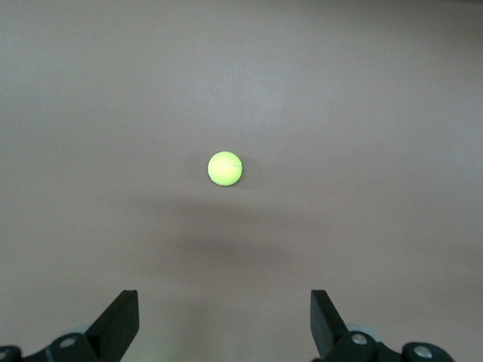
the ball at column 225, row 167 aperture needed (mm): 66
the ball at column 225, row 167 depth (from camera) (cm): 54
